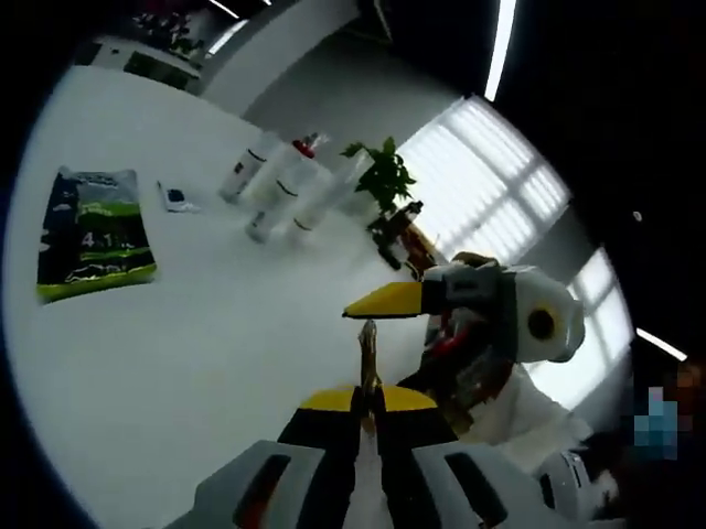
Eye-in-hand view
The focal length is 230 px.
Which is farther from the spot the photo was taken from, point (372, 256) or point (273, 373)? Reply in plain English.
Checking point (372, 256) against point (273, 373), the farther from the camera turns out to be point (372, 256).

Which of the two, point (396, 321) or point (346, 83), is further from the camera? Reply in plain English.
Of point (396, 321) and point (346, 83), the more remote from the camera is point (346, 83).

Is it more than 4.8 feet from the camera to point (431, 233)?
Yep

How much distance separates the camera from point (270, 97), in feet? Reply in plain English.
The range from the camera to point (270, 97) is 7.7 feet.

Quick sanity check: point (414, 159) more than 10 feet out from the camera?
Nope

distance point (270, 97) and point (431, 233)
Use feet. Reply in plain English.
Point (270, 97) and point (431, 233) sit about 9.4 feet from each other.

